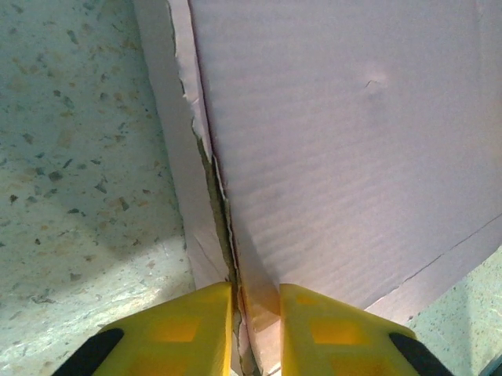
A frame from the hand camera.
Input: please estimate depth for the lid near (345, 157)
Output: About 10.0 cm
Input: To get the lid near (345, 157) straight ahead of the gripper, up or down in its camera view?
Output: Up
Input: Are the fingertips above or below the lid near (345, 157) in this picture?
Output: Below
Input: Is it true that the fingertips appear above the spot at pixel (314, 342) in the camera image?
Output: Yes
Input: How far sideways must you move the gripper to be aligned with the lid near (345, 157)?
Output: Right by 2.9 cm
